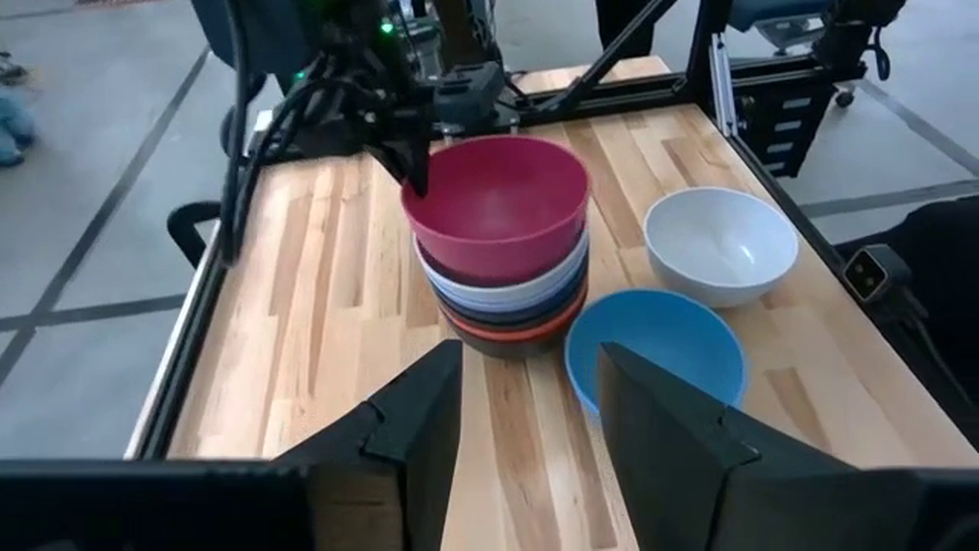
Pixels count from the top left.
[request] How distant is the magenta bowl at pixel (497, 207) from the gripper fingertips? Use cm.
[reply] That's about 36 centimeters.
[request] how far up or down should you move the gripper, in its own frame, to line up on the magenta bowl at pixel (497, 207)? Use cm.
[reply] You'd move 4 centimeters down.
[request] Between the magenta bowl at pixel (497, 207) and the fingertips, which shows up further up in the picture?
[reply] The magenta bowl at pixel (497, 207) is further up in the picture.
